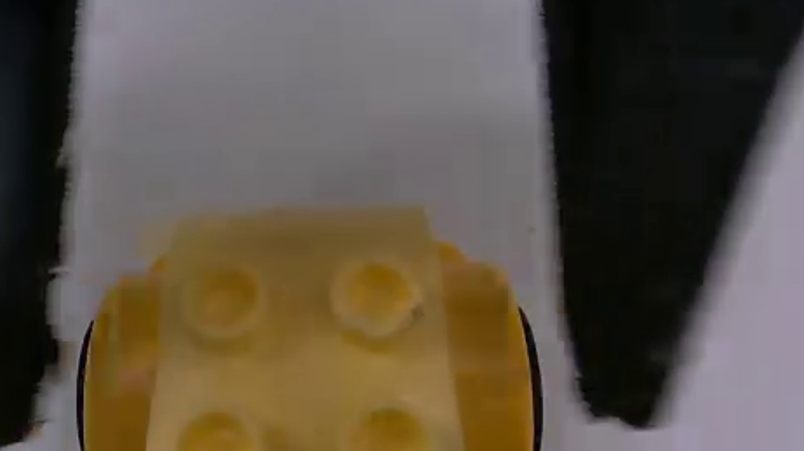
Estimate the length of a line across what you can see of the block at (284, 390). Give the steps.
True size ~ 3.2 cm
Endpoints: (154, 393), (453, 387)
Apparent size = sqrt((453 - 154)**2 + (393 - 387)**2) = 299 px
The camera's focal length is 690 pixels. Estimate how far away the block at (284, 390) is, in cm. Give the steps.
Depth = focal length * true size / apparent size = 690 * 3.2 / 299 = 7.4 cm
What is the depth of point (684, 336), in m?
0.063
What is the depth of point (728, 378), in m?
0.119
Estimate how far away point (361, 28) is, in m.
0.176
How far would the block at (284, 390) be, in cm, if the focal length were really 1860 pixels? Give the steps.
Depth = focal length * true size / apparent size = 1860 * 3.2 / 299 = 19.9 cm
